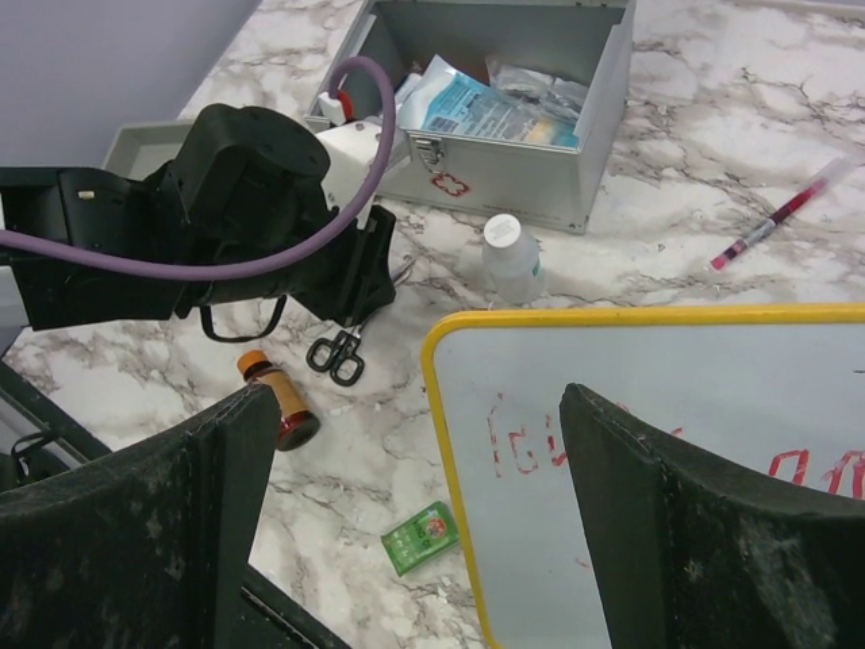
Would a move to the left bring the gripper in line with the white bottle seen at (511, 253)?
no
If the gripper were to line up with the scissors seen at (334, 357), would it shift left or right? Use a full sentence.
Compared with the jaws, the scissors seen at (334, 357) is off to the left.
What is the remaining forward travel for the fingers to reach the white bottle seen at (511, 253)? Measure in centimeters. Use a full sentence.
Measured along the approach axis, the fingertips are short of the white bottle seen at (511, 253) by 22.4 centimeters.
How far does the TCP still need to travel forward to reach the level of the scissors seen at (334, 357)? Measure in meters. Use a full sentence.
Along the gripper's pointing direction, the scissors seen at (334, 357) lies ahead of the fingertips by 0.230 meters.
